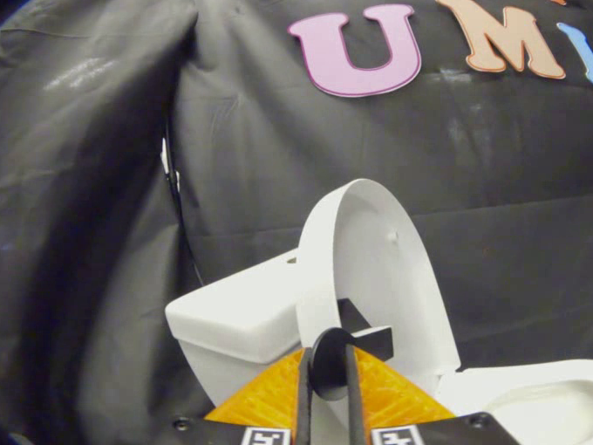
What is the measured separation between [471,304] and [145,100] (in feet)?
3.119

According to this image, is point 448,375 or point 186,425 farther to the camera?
point 448,375

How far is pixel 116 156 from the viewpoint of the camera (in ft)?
1.612

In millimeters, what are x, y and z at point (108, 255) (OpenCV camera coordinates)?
(-373, 65, 471)

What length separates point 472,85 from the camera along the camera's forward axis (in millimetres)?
492

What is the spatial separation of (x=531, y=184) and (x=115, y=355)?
0.951 meters

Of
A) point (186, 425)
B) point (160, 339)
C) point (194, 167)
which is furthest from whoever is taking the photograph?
point (194, 167)

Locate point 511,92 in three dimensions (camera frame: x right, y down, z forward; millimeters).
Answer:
(486, -369, 463)

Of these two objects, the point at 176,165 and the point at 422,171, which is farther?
the point at 176,165

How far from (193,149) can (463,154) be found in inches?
24.72

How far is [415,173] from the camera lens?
0.566 meters

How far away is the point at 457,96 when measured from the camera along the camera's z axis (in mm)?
509

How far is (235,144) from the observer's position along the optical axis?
64.6cm

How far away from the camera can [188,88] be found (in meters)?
0.645

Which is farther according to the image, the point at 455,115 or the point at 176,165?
the point at 176,165

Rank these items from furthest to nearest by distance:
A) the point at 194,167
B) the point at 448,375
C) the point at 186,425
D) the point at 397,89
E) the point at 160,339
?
1. the point at 194,167
2. the point at 397,89
3. the point at 160,339
4. the point at 448,375
5. the point at 186,425

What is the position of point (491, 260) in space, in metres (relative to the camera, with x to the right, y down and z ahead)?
(0.445, 0.095, 0.542)

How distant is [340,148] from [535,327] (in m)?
0.742

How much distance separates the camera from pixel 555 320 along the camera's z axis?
494 millimetres

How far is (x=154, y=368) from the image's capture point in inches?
15.86

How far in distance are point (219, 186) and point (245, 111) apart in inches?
8.48

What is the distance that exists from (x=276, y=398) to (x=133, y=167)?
60.9 centimetres

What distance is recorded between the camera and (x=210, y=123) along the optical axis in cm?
64.4
